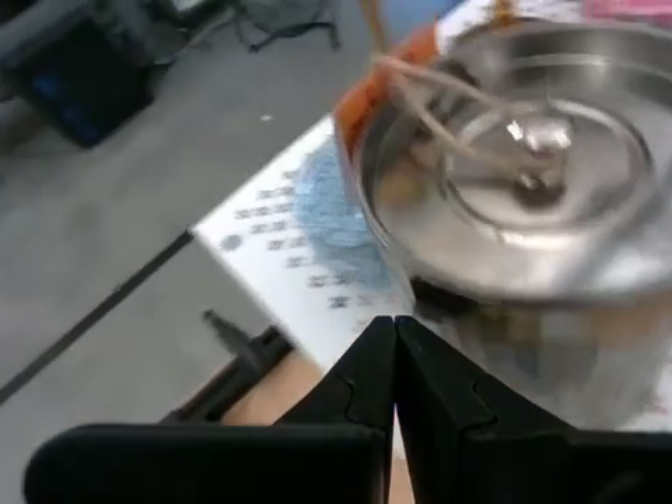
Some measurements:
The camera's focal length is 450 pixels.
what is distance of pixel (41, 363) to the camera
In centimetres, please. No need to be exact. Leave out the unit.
168

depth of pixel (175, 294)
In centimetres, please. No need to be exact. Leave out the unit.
166

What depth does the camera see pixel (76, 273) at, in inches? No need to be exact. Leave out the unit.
75

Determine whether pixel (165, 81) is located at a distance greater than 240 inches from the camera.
no

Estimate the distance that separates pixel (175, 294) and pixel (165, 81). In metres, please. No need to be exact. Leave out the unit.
1.57

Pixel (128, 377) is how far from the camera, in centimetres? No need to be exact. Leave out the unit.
151

